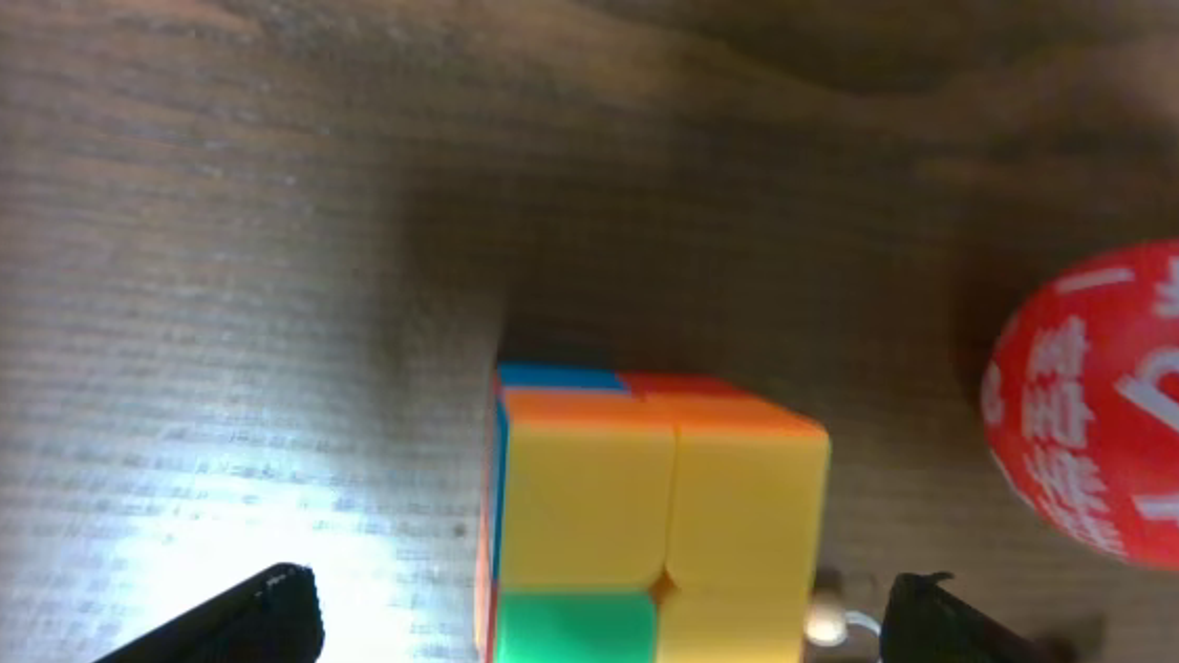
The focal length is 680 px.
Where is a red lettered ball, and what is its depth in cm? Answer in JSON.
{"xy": [1127, 374], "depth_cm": 11.2}
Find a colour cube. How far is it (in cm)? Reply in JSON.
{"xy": [651, 512], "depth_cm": 9.7}
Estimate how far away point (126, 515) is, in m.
0.132
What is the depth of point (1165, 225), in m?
0.165
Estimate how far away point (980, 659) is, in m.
0.071
